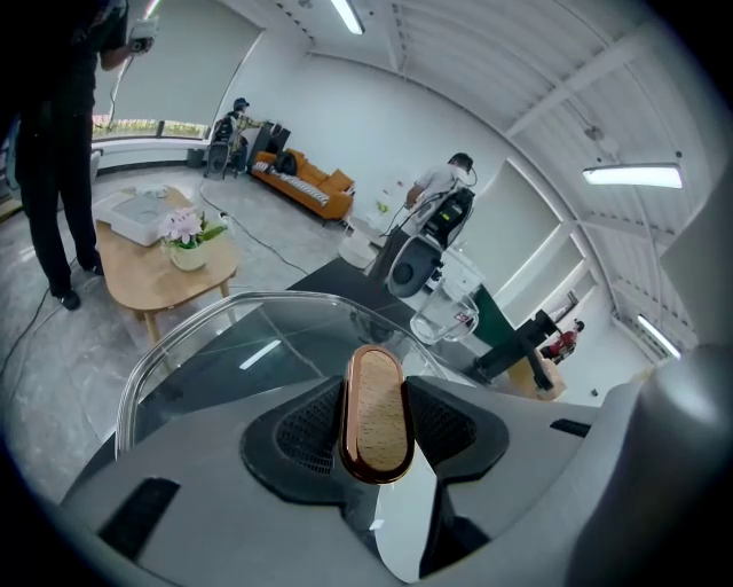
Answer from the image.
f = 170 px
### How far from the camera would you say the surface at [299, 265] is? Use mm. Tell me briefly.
Relative to the camera, the surface at [299, 265] sits at a depth of 1496 mm.

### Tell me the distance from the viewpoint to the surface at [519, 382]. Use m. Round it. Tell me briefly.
Measured from the camera, the surface at [519, 382] is 2.04 m away.

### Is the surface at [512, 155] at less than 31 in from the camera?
nope

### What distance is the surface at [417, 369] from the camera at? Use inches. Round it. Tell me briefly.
The surface at [417, 369] has a depth from the camera of 10 in.

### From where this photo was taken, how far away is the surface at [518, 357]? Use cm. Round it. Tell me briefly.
Looking through the camera, the surface at [518, 357] is about 28 cm away.

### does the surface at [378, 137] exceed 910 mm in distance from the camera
yep

